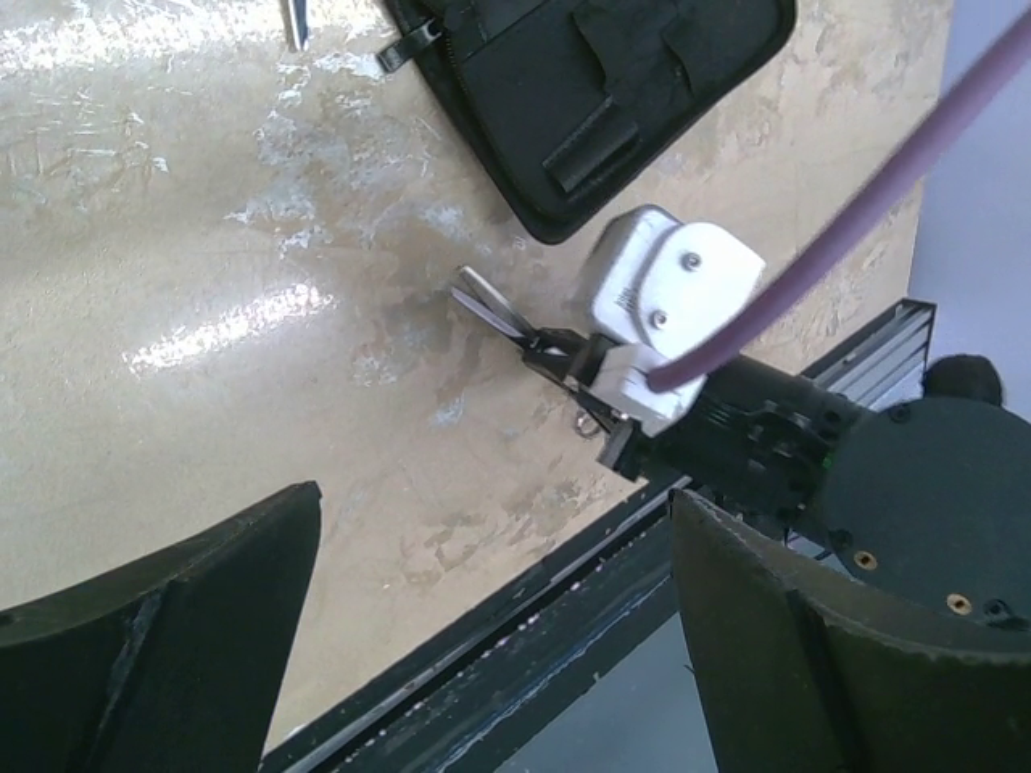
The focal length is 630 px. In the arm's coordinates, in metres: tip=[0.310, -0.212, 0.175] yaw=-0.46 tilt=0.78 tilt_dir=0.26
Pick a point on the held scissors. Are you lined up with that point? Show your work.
Held scissors: pixel (496, 303)
Where the gripper would land if it went straight down: (276, 340)
Gap right in the image ≈ 0.113 m
Gap up in the image ≈ 0.002 m
Image right, in the arm's axes = (cos(yaw), sin(yaw)) = (cos(-0.46), sin(-0.46)) = (0.896, -0.444)
Image up, in the arm's axes = (-sin(yaw), cos(yaw)) = (0.444, 0.896)
Move = gap right × image right + gap up × image up = 0.113 × (0.896, -0.444) + 0.002 × (0.444, 0.896) = (0.102, -0.048) m
New position = tip + move = (0.310, -0.212) + (0.102, -0.048) = (0.412, -0.260) m
Distance to move = √(0.102² + (-0.048)²) = 0.113 m
Lined up (within 0.02 m)? 0.113 ≥ 0.02, so no
